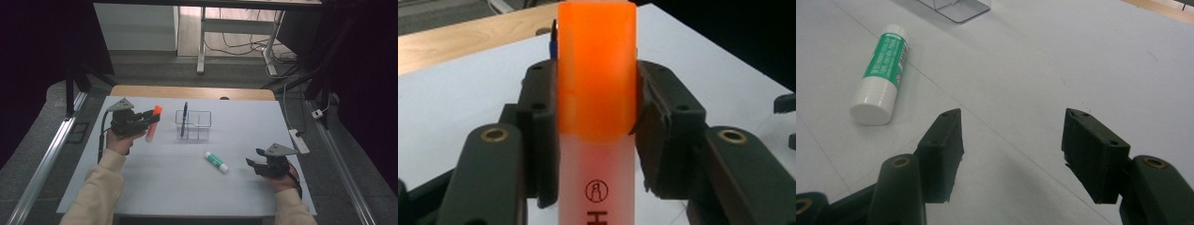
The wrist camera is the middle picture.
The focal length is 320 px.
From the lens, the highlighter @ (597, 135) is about 101 millimetres away.
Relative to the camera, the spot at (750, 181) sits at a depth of 66 millimetres.
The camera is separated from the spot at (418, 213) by 66 millimetres.
